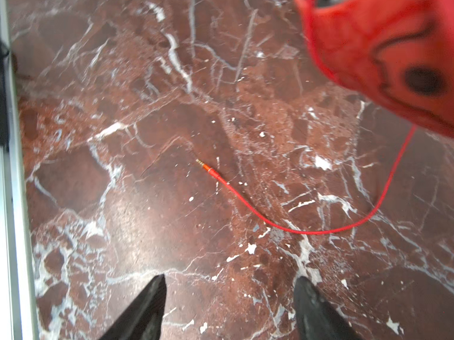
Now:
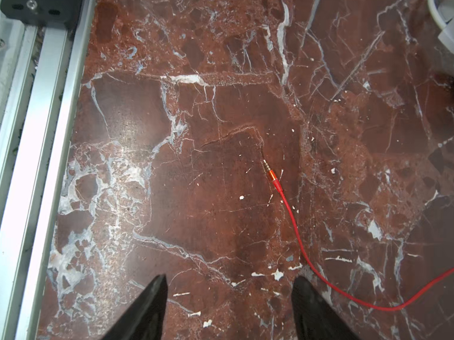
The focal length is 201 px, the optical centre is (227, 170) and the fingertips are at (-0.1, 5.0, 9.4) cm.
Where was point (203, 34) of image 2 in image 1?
[110, 90]
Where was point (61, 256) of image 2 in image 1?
[50, 333]
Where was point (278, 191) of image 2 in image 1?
[218, 177]
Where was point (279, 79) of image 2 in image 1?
[185, 89]
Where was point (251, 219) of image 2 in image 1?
[207, 212]
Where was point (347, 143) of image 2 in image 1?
[264, 106]
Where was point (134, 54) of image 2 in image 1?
[60, 135]
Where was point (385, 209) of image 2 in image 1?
[323, 140]
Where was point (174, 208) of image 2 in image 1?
[135, 238]
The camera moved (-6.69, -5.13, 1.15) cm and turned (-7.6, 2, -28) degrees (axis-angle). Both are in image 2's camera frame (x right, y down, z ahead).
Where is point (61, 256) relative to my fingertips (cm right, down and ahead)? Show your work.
Same point in image 1: (50, 333)
Lens distortion: small
With the camera's turn undone = (50, 333) rotated by (7.6, -2, 28) degrees = (1, 202)
Disparity in x = 1 - 61 = -60 px
Pixels from centre = 1 - 227 = -226 px
Depth = (focal length * move right - pixels from centre * move ahead) / disparity = (201 * (-6.69) - (-226) * 1.15) / (-60) = (-1344.69 - (-259.9)) / (-60) = -1084.79 / (-60) = 18.1 cm
Right of the camera ≈ -14.9 cm
Down from the camera ≈ 7.2 cm
Offset = (right, down, depth) - fingertips = (-14.9, 7.2, 18.1) - (-0.1, 5.0, 9.4) = (-14.8, 2.2, 8.7) cm
Between the fingers? no
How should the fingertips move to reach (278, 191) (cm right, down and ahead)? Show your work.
Same point in image 1: (218, 177)
Lens distortion: small
With the camera's turn undone = (218, 177) rotated by (7.6, -2, 28) degrees = (215, 145)
Disparity in x = 215 - 278 = -63 px
Pixels from centre = 215 - 227 = -12 px
Depth = (focal length * move right - pixels from centre * move ahead) / disparity = (201 * (-6.69) - (-12) * 1.15) / (-63) = (-1344.69 - (-13.8)) / (-63) = -1330.89 / (-63) = 21.1 cm
Right of the camera = (x - centre x) * depth / focal length = (278 - 227) * 21.1 / 201 = 5.4 cm
Down from the camera = (y - centre y) * depth / focal length = (191 - 170) * 21.1 / 201 = 2.2 cm
Offset = (right, down, depth) - fingertips = (5.4, 2.2, 21.1) - (-0.1, 5.0, 9.4) = (5.5, -2.8, 11.7) cm
Between the fingers? no
